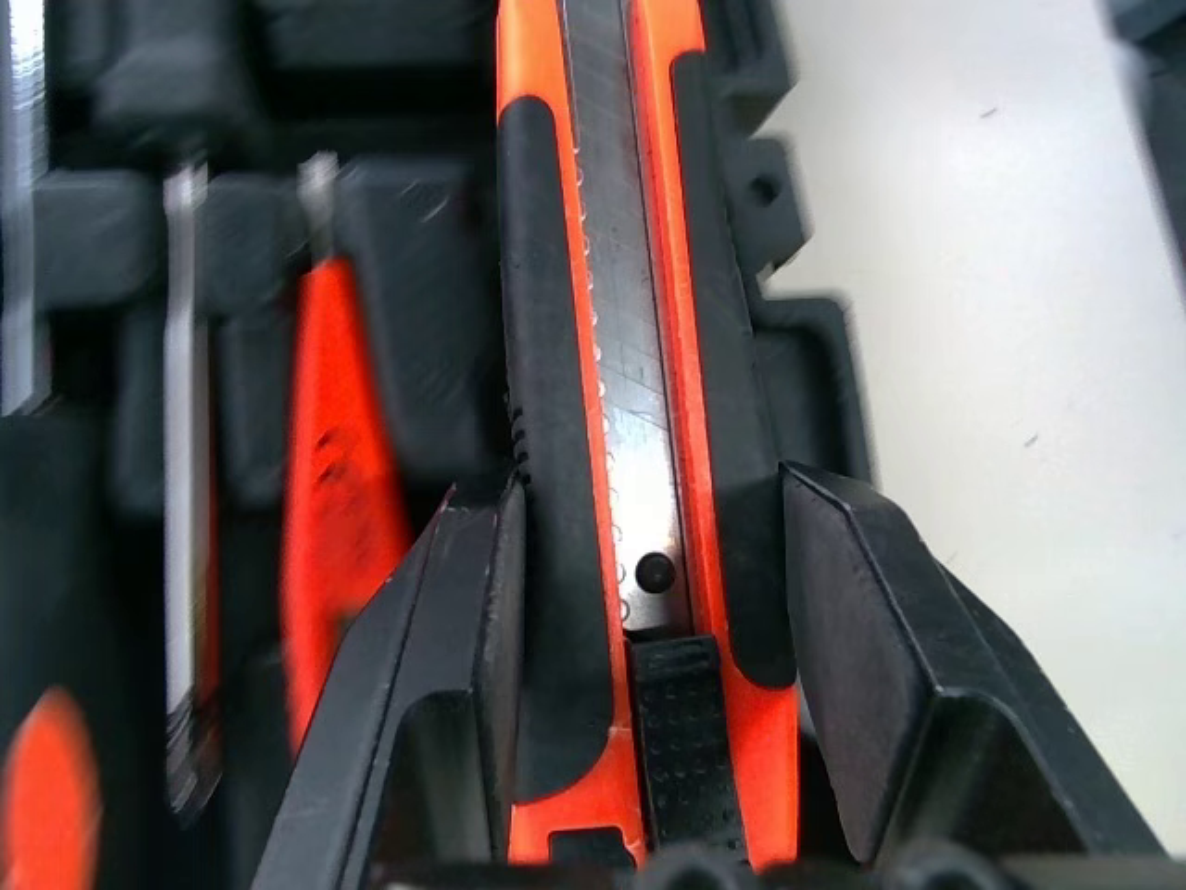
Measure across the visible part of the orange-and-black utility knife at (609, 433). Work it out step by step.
Physical span ≈ 3.5 cm
Edge pixels: (516, 435), (768, 431)
Span in pixels = √((768 − 516)² + (435 − 431)²) = 252 px
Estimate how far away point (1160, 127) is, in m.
0.162
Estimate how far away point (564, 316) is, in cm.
10.4
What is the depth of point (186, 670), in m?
0.098
